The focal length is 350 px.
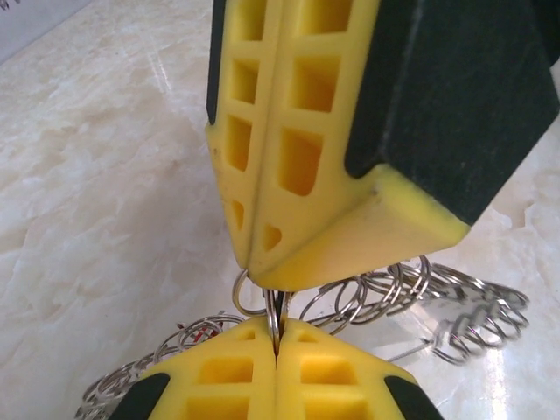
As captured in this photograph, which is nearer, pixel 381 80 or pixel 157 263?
pixel 381 80

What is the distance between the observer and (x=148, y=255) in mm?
265

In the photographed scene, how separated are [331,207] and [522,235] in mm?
264

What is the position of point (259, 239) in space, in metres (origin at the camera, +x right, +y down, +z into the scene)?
(-0.003, 0.005, 0.066)

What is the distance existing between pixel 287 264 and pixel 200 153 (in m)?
0.286

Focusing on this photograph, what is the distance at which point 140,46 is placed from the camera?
0.473 metres

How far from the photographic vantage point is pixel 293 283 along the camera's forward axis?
69 mm

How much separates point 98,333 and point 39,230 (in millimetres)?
119

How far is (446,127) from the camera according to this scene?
4.6 centimetres

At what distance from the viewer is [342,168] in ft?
0.158

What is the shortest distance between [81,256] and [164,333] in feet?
0.330

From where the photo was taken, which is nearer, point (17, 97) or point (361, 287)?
point (361, 287)

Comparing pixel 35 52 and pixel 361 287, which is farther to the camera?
pixel 35 52

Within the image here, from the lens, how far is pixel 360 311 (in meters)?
0.224

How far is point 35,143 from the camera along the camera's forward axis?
0.361 meters

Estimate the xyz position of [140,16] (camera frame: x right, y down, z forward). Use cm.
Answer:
(-21.0, -30.9, 53.5)

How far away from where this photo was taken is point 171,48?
462 millimetres

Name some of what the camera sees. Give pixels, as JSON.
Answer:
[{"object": "keyring", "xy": [394, 302]}]
